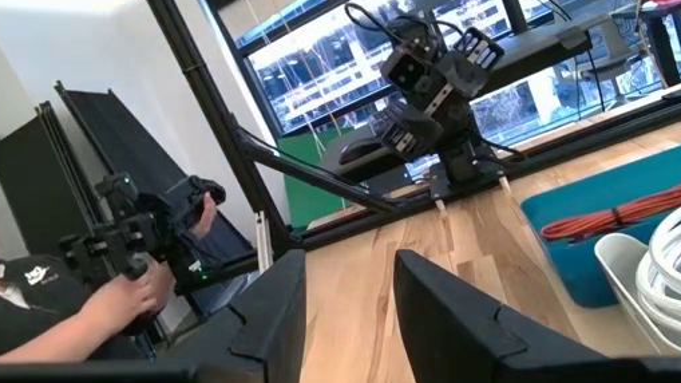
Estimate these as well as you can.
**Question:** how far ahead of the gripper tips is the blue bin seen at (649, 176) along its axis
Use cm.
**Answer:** 30.4

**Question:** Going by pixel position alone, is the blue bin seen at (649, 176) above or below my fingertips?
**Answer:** above

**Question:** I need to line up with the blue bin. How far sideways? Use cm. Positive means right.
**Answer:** 31.6

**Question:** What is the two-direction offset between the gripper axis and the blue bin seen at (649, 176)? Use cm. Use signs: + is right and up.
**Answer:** [31.6, -7.7]

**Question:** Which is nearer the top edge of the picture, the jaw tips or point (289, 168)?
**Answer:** point (289, 168)

